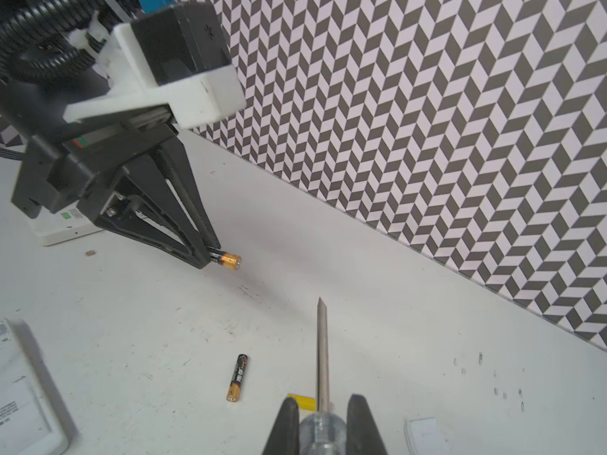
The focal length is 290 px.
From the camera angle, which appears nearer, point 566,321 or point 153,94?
point 153,94

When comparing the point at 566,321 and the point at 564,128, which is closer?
the point at 564,128

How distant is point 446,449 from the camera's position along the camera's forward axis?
0.262 metres

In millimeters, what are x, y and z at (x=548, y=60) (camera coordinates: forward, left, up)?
(378, -312, 200)

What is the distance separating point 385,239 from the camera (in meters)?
0.542

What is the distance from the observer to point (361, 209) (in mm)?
595

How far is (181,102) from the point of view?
0.485 feet

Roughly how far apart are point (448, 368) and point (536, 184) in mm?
287

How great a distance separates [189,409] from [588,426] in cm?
43.7

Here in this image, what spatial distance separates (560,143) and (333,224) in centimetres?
35.3

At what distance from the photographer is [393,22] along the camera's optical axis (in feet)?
1.518

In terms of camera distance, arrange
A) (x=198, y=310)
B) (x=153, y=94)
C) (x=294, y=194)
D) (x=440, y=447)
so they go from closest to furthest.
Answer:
(x=153, y=94) → (x=440, y=447) → (x=198, y=310) → (x=294, y=194)

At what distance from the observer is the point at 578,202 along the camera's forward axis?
40.2 cm

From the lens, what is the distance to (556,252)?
1.424 ft

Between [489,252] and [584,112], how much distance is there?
0.217 metres

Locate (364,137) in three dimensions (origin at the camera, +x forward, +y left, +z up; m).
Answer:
(0.547, -0.116, 0.152)

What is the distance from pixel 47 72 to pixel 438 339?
437 millimetres

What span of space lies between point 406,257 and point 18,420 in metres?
0.510

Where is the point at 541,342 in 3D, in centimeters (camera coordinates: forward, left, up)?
(40.0, -34.4, -15.6)

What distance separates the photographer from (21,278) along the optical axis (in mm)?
343

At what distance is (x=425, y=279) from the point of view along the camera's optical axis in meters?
0.474

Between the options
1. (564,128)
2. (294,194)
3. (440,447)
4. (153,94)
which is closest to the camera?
(153,94)

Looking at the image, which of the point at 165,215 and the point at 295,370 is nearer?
the point at 165,215
